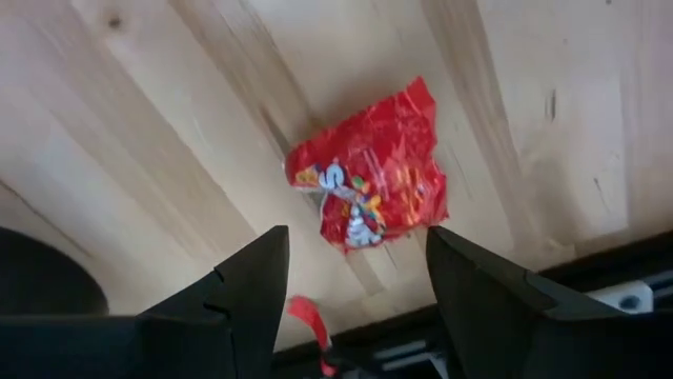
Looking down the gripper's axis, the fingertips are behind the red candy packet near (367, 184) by 3.3 cm.
